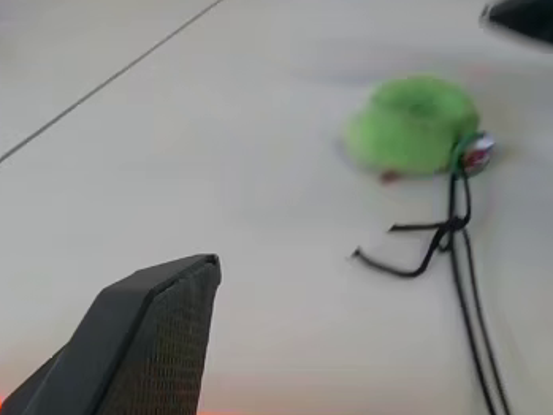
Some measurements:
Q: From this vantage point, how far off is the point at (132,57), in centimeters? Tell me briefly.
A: The estimated depth of the point at (132,57) from the camera is 35.5 centimeters.
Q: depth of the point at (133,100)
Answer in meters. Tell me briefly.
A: The z-distance from the camera to the point at (133,100) is 0.319 meters.
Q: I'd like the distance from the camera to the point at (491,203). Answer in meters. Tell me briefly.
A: The distance from the camera to the point at (491,203) is 0.263 meters.
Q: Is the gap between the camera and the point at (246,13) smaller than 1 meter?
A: Yes.
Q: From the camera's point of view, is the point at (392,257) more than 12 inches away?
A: No.
